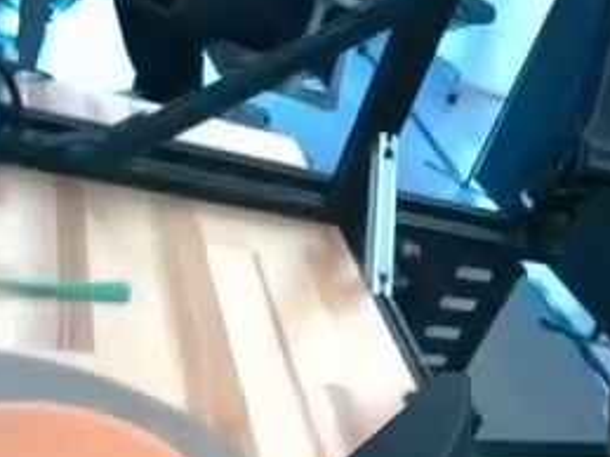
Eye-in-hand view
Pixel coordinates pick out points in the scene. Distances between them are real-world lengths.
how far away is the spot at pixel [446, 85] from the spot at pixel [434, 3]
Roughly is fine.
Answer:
about 381 cm
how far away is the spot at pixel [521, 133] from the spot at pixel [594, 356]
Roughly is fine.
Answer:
about 123 cm
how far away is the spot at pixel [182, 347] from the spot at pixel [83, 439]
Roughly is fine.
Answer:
about 18 cm
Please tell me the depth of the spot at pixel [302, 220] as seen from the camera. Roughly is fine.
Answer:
about 77 cm
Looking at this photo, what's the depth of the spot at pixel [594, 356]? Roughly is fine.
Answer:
about 261 cm
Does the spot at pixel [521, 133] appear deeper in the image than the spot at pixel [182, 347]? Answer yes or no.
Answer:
yes
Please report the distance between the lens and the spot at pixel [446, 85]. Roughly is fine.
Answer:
about 437 cm
